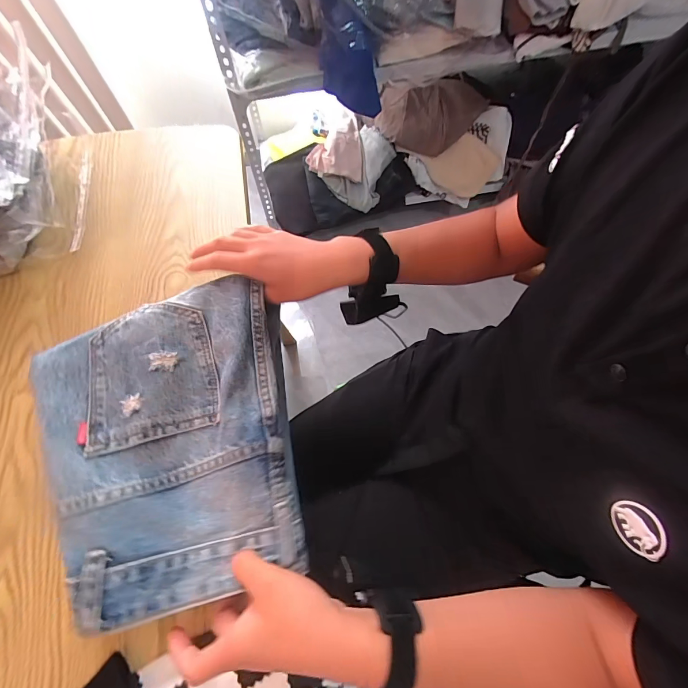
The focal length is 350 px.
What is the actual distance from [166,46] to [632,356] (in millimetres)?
1260

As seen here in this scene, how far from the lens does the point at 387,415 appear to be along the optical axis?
0.545 metres

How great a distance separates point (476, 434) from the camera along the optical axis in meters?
0.394

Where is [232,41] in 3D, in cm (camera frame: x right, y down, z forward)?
(-25.1, -68.1, 77.9)

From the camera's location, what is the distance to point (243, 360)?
0.351m

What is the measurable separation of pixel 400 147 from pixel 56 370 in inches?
46.38

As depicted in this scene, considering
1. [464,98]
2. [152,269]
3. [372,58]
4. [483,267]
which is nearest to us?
[483,267]

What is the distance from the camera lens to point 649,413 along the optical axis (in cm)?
20.1

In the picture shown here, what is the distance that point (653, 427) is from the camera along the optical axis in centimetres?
20.1

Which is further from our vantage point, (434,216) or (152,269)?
(434,216)

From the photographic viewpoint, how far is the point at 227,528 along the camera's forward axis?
0.315 m

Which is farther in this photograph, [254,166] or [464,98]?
[464,98]

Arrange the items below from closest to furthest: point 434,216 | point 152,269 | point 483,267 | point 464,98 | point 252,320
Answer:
point 252,320
point 483,267
point 152,269
point 464,98
point 434,216

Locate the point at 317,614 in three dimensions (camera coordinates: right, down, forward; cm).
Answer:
(-2.0, 20.0, 25.5)

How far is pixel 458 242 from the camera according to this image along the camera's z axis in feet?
1.341

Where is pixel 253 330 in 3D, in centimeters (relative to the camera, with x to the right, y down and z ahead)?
(-9.5, -1.4, 36.5)

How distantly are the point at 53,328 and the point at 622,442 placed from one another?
58.9 cm

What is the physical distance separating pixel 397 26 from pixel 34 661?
1125 mm

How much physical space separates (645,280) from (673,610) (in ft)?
0.631

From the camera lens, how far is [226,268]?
36.9 cm

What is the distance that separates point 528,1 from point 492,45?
9.3cm

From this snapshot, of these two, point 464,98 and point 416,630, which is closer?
point 416,630

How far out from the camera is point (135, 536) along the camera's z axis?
29.8 centimetres
